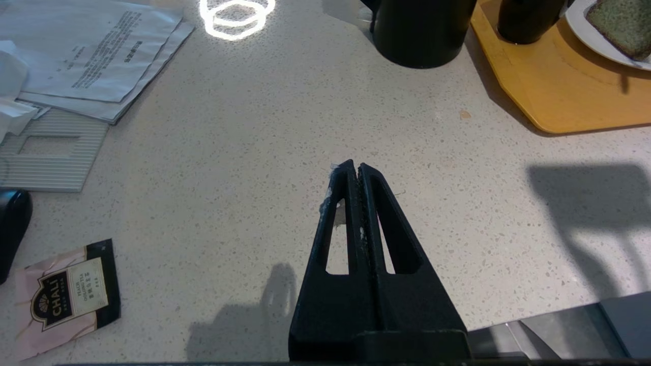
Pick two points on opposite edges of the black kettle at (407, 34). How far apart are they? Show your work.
True size ≈ 12.6 cm
Endpoints: (372, 34), (465, 34)
Apparent size = 465 − 372 = 93 px
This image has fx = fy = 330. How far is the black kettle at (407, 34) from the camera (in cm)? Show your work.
Depth = focal length × true size ÷ apparent size = 330 × 12.6 ÷ 93 = 44.7 cm
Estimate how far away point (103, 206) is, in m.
0.371
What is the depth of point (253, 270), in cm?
33.5
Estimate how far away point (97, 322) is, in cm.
31.1
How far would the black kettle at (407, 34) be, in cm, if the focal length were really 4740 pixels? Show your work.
Depth = focal length × true size ÷ apparent size = 4740 × 12.6 ÷ 93 = 642.2 cm
